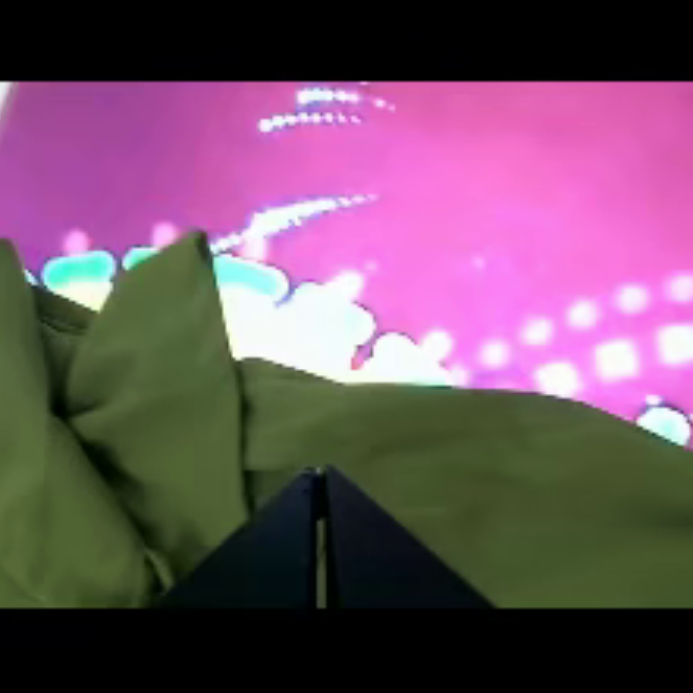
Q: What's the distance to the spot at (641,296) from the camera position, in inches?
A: Roughly 15.7 inches.
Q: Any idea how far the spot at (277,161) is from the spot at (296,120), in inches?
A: The distance is about 1.1 inches.
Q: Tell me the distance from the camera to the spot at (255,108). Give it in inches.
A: About 17.6 inches from the camera.
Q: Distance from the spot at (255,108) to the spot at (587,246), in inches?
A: Just about 8.4 inches.
